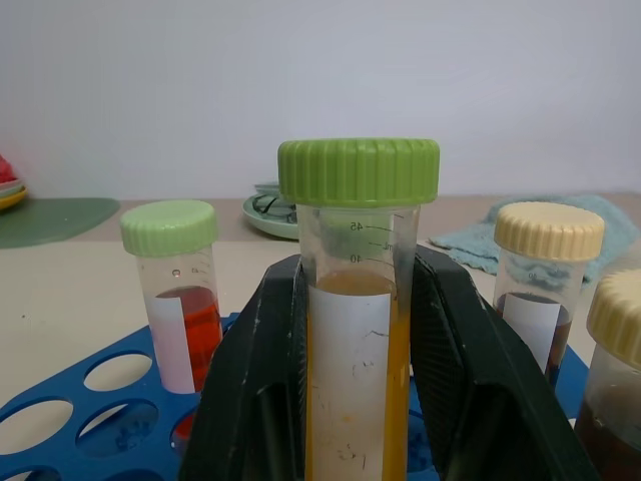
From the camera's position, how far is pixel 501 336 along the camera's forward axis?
63mm

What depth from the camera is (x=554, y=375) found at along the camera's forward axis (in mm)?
150

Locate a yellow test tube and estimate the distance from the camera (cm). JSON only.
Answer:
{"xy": [359, 170], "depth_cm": 7.0}

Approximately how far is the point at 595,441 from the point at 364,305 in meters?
0.08

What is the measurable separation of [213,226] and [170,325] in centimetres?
4.2

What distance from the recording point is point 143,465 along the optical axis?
0.426ft

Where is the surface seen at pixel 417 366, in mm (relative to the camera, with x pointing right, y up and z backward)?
(23, -27, -86)

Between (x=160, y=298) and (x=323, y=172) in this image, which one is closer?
(x=323, y=172)

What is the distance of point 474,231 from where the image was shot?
45.3 centimetres

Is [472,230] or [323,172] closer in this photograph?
[323,172]

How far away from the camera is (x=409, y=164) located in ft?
0.23

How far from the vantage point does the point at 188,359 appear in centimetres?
15.7

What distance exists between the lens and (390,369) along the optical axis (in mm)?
85

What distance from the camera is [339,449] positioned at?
0.09 metres

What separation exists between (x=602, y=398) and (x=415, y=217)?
7.5 cm

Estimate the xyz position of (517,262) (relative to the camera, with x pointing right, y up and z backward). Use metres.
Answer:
(0.075, -0.008, -0.145)

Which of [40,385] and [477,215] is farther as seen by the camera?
[477,215]

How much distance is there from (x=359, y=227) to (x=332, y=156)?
0.01m
